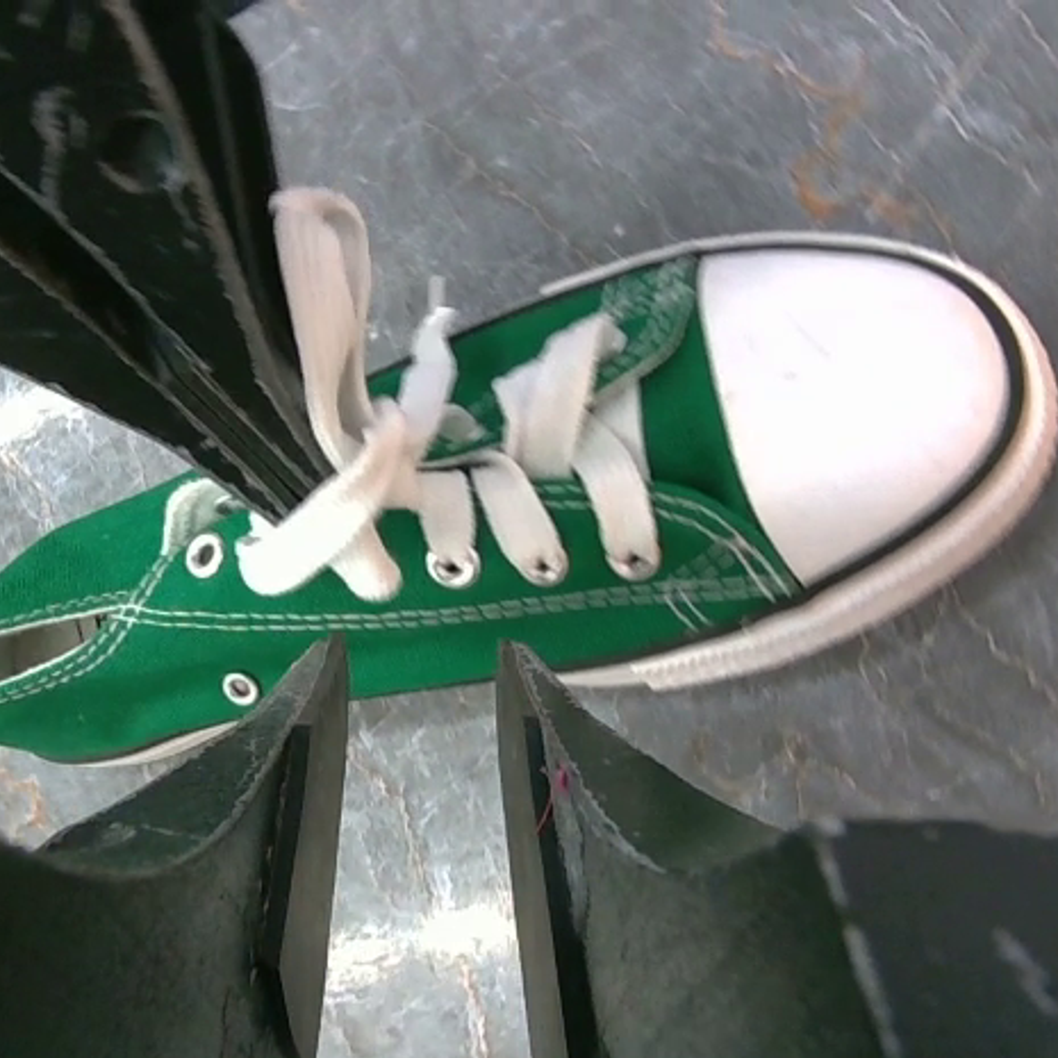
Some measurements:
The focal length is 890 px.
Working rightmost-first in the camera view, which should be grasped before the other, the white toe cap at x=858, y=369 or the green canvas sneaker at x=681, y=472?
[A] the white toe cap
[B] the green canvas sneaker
A
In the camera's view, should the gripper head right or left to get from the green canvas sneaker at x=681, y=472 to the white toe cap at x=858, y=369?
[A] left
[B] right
B
